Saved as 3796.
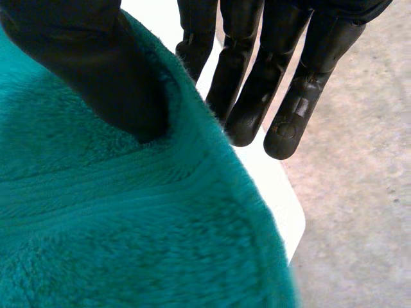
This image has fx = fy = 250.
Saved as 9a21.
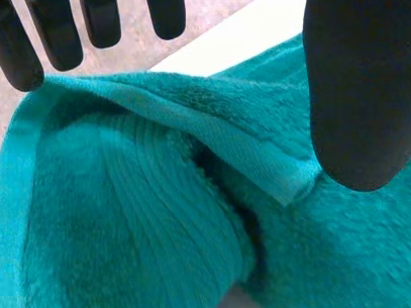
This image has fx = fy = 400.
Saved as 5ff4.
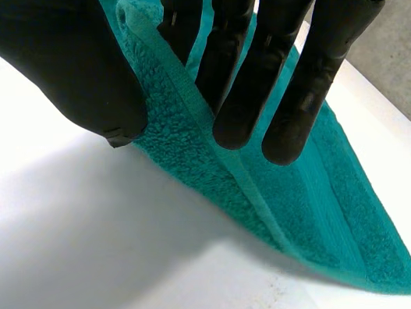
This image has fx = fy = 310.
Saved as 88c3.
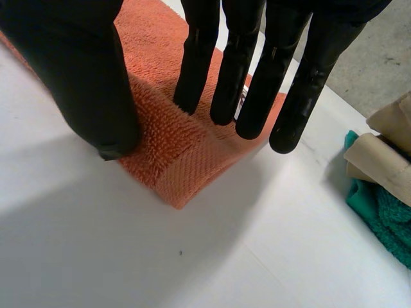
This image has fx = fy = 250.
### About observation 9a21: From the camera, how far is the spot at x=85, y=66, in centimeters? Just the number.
64.7

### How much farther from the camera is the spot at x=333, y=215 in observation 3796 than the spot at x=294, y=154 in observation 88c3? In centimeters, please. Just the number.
41.8

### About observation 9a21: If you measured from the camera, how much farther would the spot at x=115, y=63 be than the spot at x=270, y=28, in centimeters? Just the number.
11.8

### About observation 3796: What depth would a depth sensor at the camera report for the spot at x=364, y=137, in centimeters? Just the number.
55.1

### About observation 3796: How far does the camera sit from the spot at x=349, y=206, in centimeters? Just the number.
61.1

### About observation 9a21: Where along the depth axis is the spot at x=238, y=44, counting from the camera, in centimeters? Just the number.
55.7

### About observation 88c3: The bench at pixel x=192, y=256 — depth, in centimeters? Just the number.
10.8

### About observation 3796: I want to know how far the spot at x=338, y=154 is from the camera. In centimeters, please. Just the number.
59.2

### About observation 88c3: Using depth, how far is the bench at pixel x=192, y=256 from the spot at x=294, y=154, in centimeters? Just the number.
14.9

